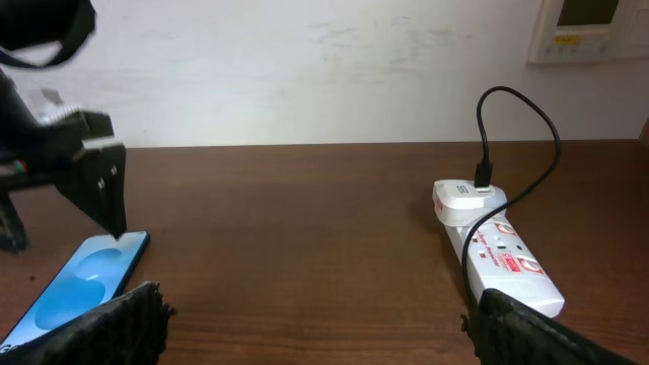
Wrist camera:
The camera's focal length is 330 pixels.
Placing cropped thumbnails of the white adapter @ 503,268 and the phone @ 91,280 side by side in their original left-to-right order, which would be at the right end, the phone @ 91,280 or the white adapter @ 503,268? the white adapter
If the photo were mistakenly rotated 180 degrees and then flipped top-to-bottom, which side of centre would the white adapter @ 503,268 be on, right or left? left
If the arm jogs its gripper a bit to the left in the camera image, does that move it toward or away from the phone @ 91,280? toward
